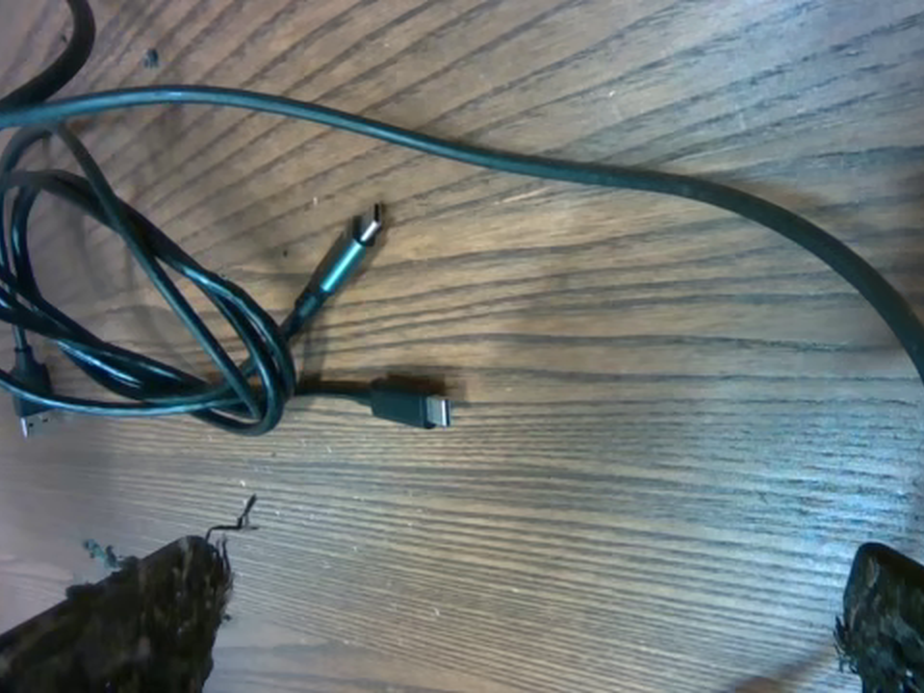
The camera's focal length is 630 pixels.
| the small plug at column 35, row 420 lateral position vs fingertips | left 27.9 centimeters |
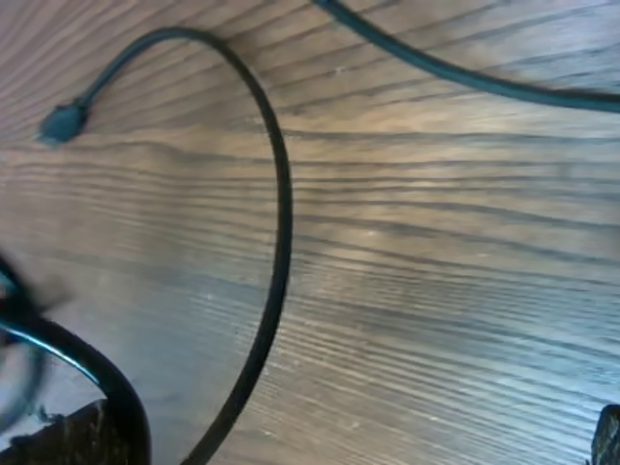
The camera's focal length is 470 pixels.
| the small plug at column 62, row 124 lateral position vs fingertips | left 17.1 centimeters |
